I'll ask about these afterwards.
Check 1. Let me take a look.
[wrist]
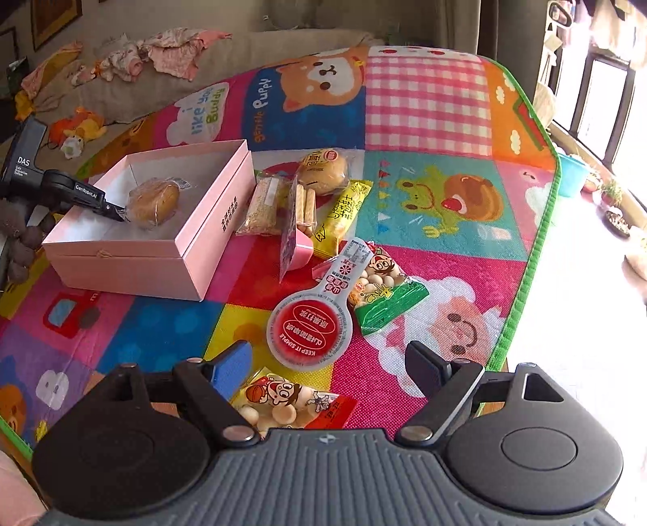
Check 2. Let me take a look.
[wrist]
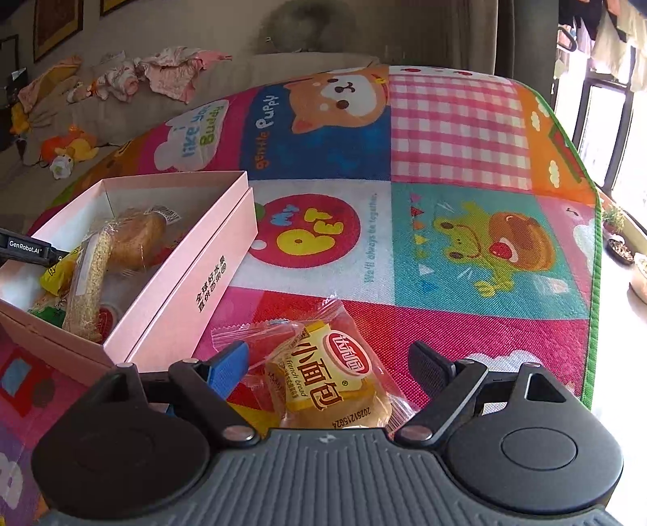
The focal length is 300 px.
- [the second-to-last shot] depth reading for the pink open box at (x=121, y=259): 211 millimeters
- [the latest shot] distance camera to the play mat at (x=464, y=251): 272 millimeters
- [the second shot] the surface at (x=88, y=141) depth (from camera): 938 millimeters
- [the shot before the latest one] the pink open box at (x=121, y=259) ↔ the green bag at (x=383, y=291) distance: 221 millimeters
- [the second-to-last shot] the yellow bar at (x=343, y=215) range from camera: 302 millimeters
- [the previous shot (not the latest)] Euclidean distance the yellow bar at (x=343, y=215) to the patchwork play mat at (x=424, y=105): 245 millimeters
